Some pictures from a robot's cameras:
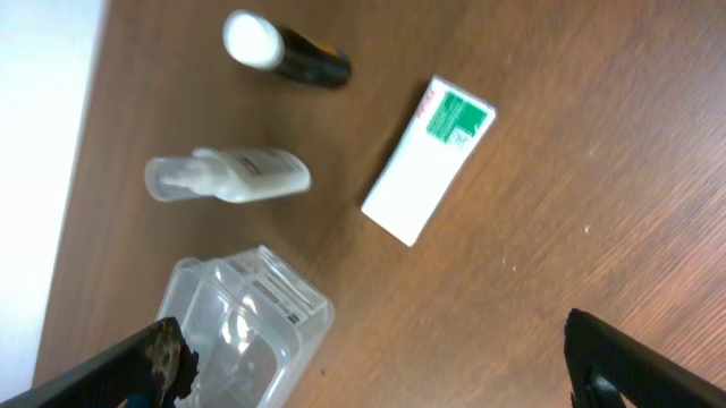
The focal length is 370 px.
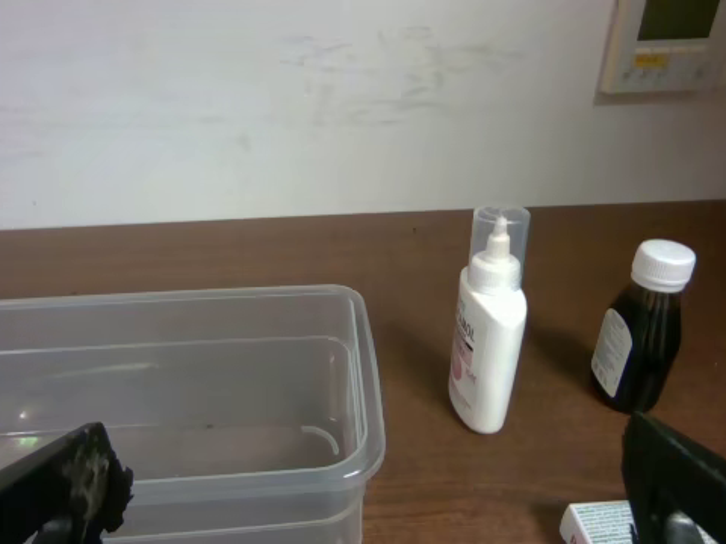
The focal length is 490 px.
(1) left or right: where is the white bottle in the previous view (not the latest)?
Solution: Left.
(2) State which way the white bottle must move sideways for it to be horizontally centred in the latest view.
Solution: Left.
